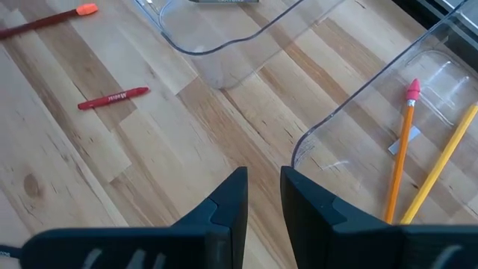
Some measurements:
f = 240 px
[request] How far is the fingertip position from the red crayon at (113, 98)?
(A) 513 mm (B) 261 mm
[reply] B
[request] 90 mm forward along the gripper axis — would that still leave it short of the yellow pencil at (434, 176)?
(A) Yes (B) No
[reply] A
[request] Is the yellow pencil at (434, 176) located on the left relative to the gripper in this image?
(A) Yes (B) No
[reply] B
